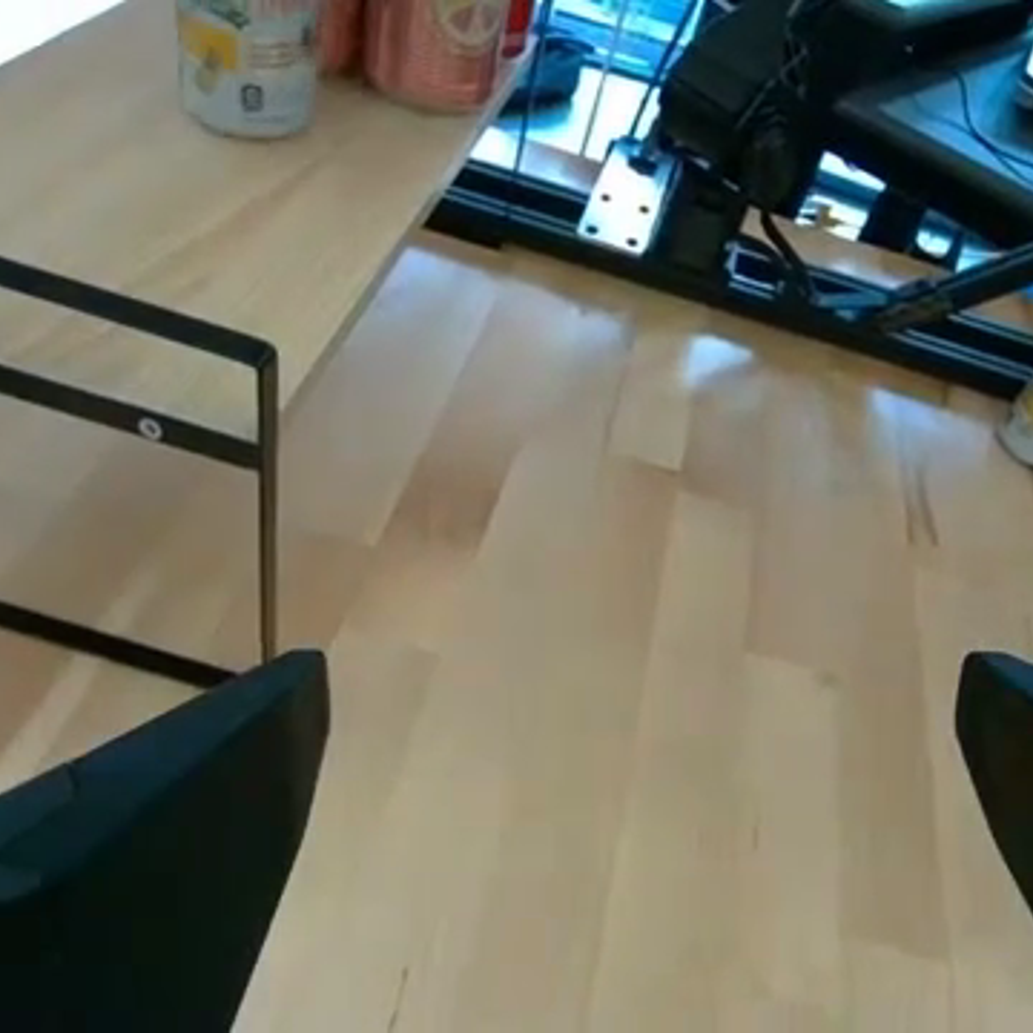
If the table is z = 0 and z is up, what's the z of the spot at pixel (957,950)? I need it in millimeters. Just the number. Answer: 0
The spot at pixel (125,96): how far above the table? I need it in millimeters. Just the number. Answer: 148
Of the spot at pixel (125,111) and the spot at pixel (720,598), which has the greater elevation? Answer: spot at pixel (125,111)
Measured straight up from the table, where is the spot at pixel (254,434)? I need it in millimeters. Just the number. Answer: 146
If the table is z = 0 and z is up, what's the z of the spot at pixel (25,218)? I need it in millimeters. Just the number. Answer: 146
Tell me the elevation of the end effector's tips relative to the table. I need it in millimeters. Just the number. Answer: 258
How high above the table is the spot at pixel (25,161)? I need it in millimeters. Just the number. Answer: 147
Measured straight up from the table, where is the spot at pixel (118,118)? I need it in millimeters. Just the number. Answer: 147
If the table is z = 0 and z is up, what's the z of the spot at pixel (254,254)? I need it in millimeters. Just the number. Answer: 146
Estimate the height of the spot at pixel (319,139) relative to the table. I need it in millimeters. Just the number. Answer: 147
